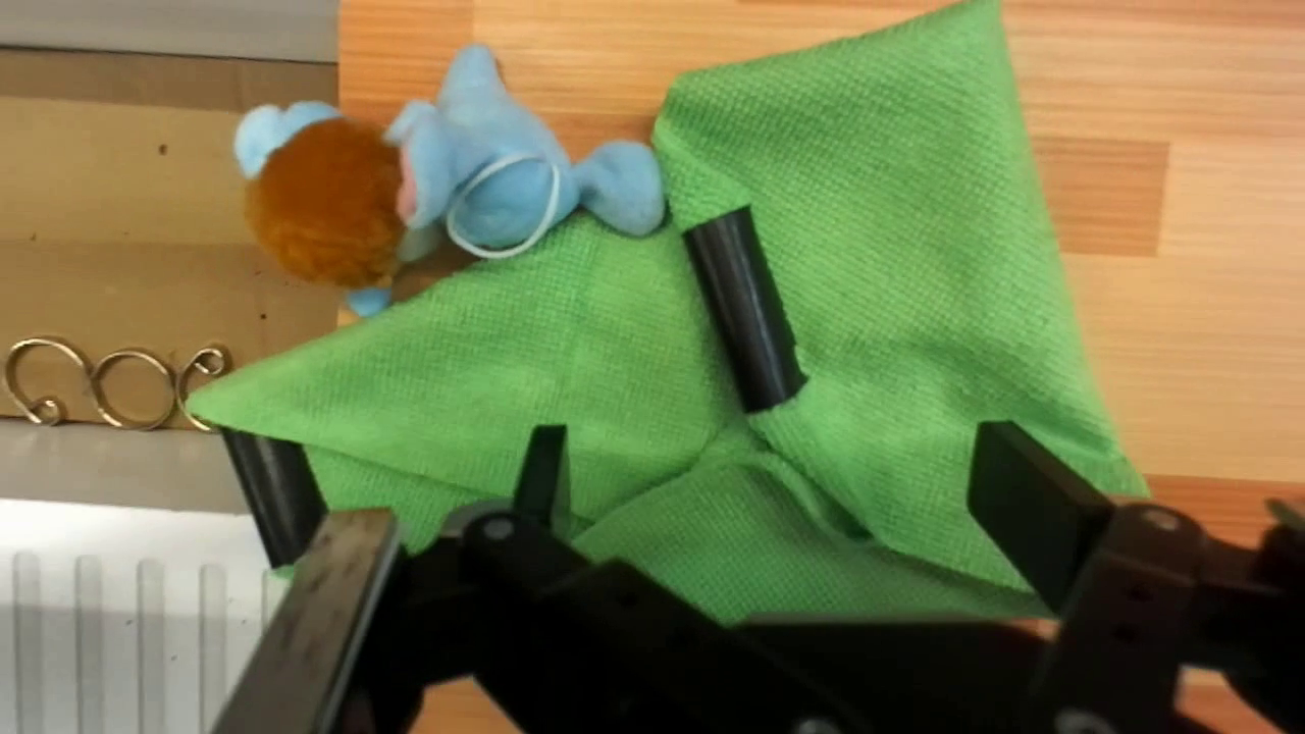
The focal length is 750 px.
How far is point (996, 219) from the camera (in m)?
0.177
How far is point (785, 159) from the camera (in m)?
0.184
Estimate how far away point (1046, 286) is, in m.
0.178
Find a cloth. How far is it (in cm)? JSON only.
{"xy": [786, 511], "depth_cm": 18.9}
